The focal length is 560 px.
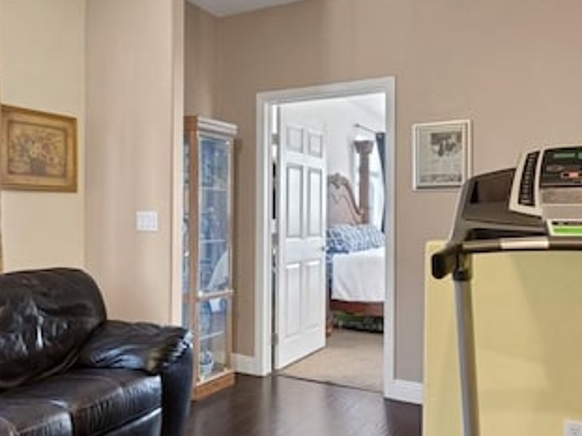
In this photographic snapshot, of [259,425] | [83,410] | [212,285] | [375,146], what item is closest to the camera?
[83,410]

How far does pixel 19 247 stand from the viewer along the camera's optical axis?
322 cm

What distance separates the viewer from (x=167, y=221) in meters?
3.31

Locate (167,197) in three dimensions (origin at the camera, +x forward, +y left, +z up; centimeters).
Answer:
(331, 74, 12)

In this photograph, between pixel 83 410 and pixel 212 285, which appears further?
pixel 212 285

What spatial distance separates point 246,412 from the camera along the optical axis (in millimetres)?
3515

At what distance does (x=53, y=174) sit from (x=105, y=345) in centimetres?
121

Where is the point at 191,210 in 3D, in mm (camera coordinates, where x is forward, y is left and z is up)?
(3850, 695, 54)

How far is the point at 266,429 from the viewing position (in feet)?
10.6

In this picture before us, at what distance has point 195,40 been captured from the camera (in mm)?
4265

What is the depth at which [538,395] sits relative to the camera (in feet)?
7.66

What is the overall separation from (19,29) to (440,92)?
2.63 meters

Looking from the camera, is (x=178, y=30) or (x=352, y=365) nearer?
(x=178, y=30)

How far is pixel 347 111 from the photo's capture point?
763 cm

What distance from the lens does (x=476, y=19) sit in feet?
11.7

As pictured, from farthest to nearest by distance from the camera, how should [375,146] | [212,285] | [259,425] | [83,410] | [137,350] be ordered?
[375,146] → [212,285] → [259,425] → [137,350] → [83,410]

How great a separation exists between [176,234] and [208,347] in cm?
115

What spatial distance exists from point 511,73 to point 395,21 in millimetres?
850

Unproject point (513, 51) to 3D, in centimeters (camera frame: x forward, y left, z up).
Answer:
(346, -136, 102)

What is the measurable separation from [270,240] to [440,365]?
2.06m

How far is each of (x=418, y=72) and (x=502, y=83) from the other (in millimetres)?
538

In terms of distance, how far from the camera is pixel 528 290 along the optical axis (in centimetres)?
235

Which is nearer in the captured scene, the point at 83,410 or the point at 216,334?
the point at 83,410
